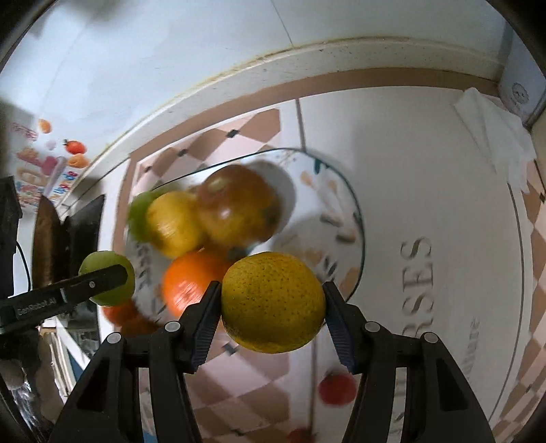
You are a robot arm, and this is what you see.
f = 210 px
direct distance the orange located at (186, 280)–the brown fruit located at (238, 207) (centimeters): 6.6
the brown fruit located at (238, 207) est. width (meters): 0.055
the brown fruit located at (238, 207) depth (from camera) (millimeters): 133
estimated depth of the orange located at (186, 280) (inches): 5.6
